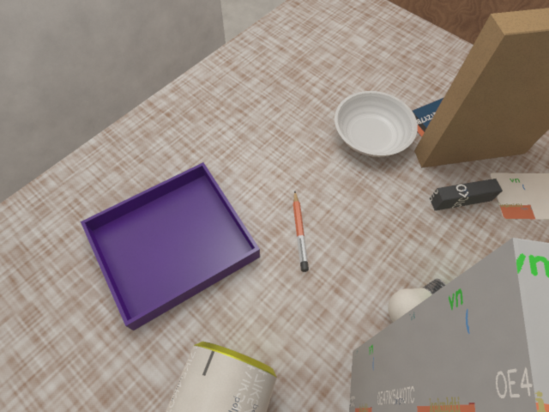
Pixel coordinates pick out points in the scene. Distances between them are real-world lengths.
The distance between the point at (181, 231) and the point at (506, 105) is 31.4 cm.
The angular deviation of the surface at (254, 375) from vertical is 56 deg.
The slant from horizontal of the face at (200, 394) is 19 deg.
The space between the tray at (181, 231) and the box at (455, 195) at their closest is 18.1 cm.
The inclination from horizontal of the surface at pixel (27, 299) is 0 deg.
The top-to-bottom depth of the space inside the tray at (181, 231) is 1.8 cm.
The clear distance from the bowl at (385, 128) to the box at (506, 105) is 0.6 cm.
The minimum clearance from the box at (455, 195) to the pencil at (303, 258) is 13.2 cm.
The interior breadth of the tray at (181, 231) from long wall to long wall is 10.3 cm.
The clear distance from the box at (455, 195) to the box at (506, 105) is 3.5 cm.
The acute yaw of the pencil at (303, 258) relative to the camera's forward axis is 6 deg.
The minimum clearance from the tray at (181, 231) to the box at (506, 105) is 19.7 cm.
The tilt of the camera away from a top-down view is 28 deg.
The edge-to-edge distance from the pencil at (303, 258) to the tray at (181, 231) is 3.6 cm.
